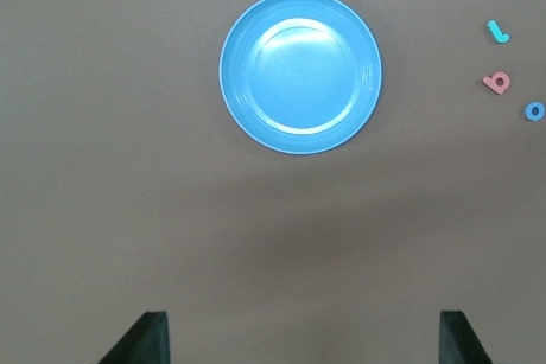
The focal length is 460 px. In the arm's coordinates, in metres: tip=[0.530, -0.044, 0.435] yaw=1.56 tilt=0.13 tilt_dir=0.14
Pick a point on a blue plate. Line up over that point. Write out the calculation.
Blue plate: at (300, 62)
Spot straight below the gripper: (320, 124)
Offset right in the image ≈ -0.023 m
Offset up in the image ≈ 0.079 m
Image right, in the arm's axes = (cos(yaw), sin(yaw)) = (cos(1.56), sin(1.56)) = (0.011, 1.000)
Image up, in the arm's axes = (-sin(yaw), cos(yaw)) = (-1.000, 0.011)
Move = offset right × image right + offset up × image up = -0.023 × (0.011, 1.000) + 0.079 × (-1.000, 0.011) = (-0.079, -0.022) m
New position = tip + move = (0.530, -0.044) + (-0.079, -0.022) = (0.451, -0.066) m
Length of the move = √((-0.079)² + (-0.022)²) = 0.082 m
Lined up before the move (within 0.02 m)? 0.082 ≥ 0.02, so no
